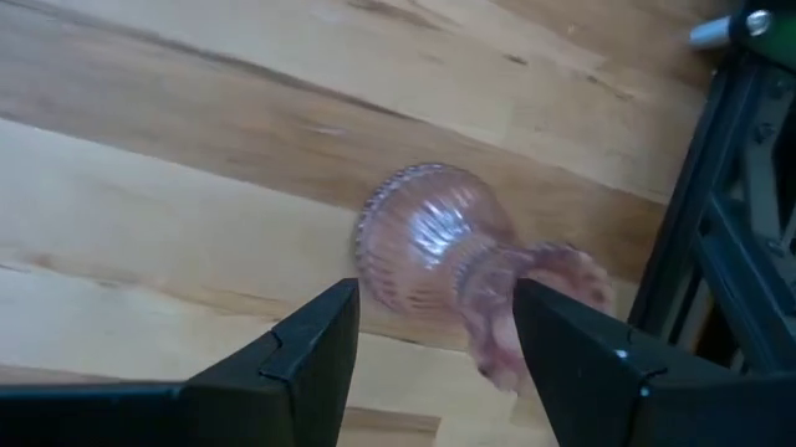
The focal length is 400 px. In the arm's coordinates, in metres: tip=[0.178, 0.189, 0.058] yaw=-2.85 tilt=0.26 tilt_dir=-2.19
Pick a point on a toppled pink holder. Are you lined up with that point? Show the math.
Toppled pink holder: at (443, 260)
Going straight down, the gripper lands at: (401, 239)
Error right in the picture ≈ 0.017 m
Error up in the picture ≈ -0.008 m
Picture right, in the arm's axes = (cos(yaw), sin(yaw)) = (cos(-2.85), sin(-2.85)) = (-0.958, -0.287)
Picture up, in the arm's axes = (-sin(yaw), cos(yaw)) = (0.287, -0.958)
Move = error right × picture right + error up × picture up = 0.017 × (-0.958, -0.287) + (-0.008) × (0.287, -0.958) = (-0.019, 0.003) m
New position = tip + move = (0.178, 0.189) + (-0.019, 0.003) = (0.159, 0.192) m
Distance to move = √((-0.019)² + 0.003²) = 0.019 m
Lined up (within 0.02 m)? 0.019 < 0.02, so yes
